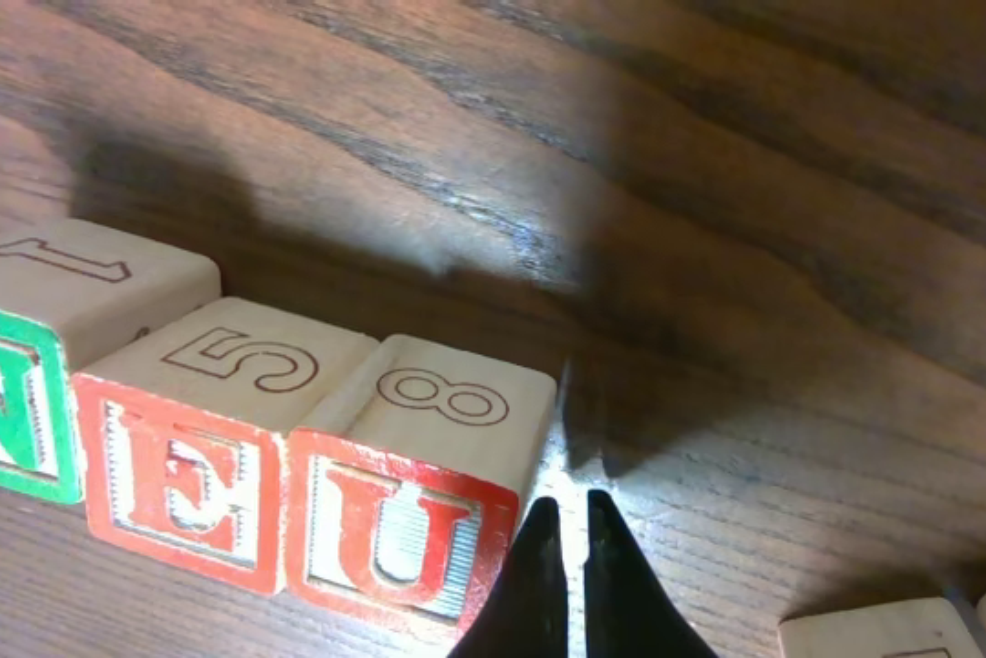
Trimming the picture from its left side, which would disappear sooner: the cube near (417, 446) or the green-faced block near (26, 446)?

the green-faced block

Pushing the cube near (417, 446) over toward the green-faced block near (26, 446): left or right, camera view?

left

